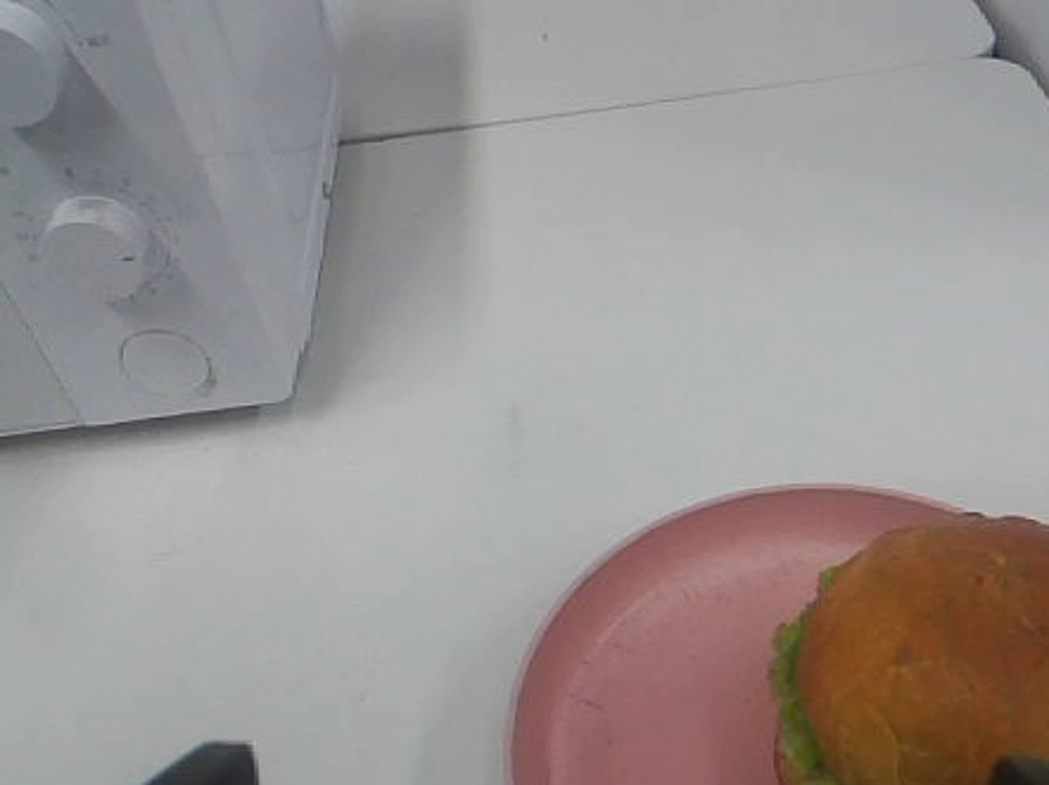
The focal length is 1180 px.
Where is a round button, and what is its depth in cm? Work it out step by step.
Pixel: (160, 361)
Edge pixels: (122, 362), (210, 362)
Span in pixels = 210 − 122 = 88 px
Physical span ≈ 3.6 cm
Distance = focal length × physical span ÷ span in pixels = 1180 × 3.6 ÷ 88 = 48.3 cm
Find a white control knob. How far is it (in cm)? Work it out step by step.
Pixel: (100, 250)
Edge pixels: (61, 284), (133, 212)
Span in pixels = √((133 − 61)² + (284 − 212)²) = 102 px
Physical span ≈ 3.9 cm
Distance = focal length × physical span ÷ span in pixels = 1180 × 3.9 ÷ 102 = 45.1 cm
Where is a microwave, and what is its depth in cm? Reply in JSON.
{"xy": [100, 171], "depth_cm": 43.8}
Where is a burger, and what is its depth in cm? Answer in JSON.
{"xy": [971, 641], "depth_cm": 30.4}
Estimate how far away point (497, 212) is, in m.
0.630
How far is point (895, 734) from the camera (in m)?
0.307
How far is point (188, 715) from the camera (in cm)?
43.4
